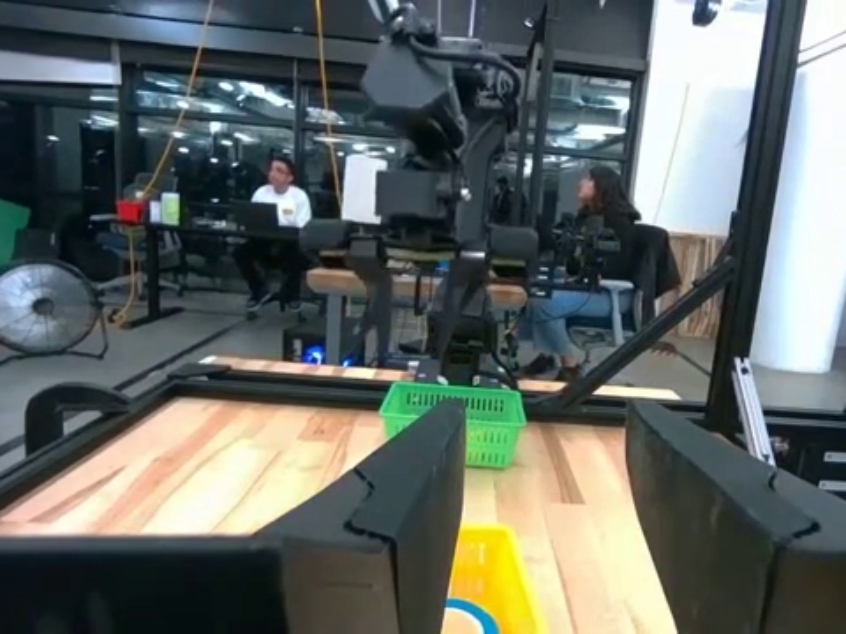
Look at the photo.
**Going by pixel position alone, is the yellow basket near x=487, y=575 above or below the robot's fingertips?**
below

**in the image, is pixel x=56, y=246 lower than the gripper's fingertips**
no

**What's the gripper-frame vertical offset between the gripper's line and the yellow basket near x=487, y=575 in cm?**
down by 24.1

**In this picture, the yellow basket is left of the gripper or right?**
left

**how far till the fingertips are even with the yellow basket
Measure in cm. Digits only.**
21.1

